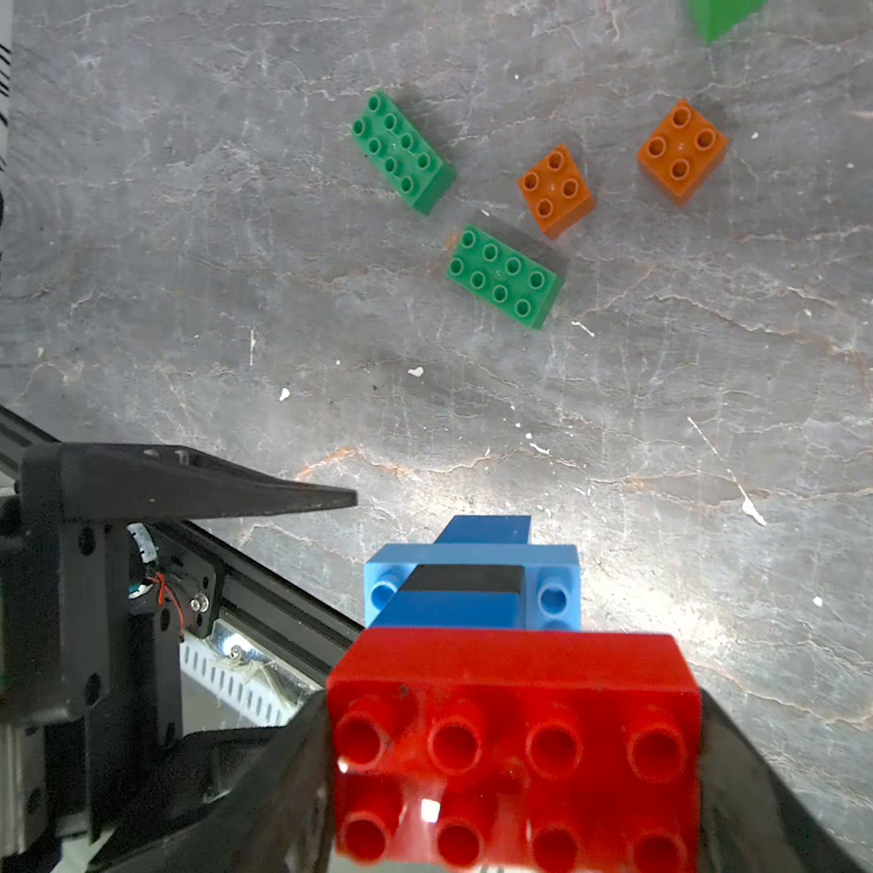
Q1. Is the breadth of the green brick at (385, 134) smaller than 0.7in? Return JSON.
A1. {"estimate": false}

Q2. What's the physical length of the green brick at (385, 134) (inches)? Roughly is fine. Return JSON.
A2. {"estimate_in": 3}

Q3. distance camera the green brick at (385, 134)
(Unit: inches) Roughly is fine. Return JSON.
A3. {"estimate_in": 12}

